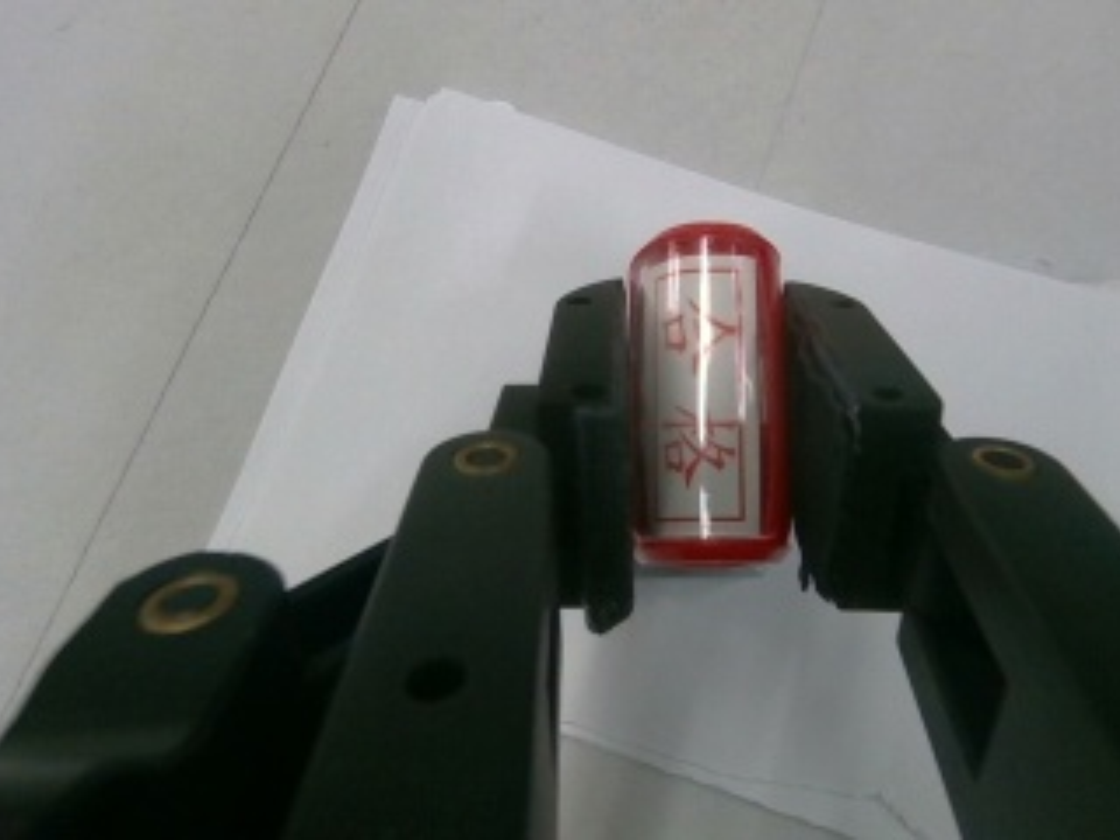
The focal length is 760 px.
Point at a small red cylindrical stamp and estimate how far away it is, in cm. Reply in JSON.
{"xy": [705, 299], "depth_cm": 10.4}
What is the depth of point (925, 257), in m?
0.148
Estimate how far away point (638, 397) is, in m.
0.105
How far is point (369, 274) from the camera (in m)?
0.145
